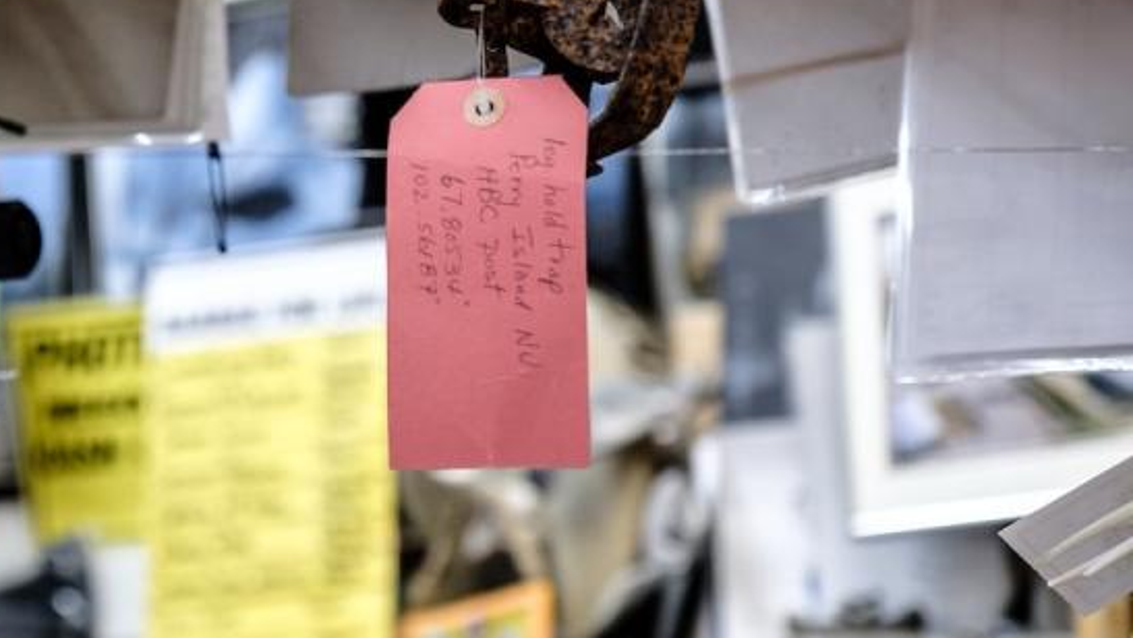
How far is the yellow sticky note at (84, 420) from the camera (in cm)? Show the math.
Opposite edges: (75, 300), (85, 540)
Actual size ~ 15.0 cm
Size in pixels = sqrt((85 - 75)**2 + (540 - 300)**2) = 240 px
Focal length ~ 4790 px
Depth = focal length * actual size / size in pixels = 4790 * 15.0 / 240 = 299.4 cm
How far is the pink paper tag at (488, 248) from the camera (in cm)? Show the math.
Opposite edges: (485, 78), (488, 467)
Actual size ~ 11.9 cm
Size in pixels = sqrt((488 - 485)**2 + (467 - 78)**2) = 389 px
Depth = focal length * actual size / size in pixels = 4790 * 11.9 / 389 = 146.5 cm
